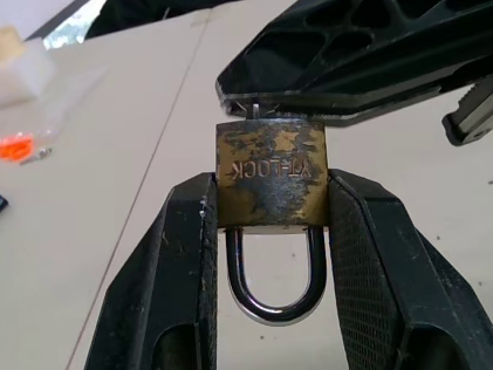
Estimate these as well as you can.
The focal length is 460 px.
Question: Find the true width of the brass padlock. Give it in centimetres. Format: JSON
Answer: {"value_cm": 2.2}

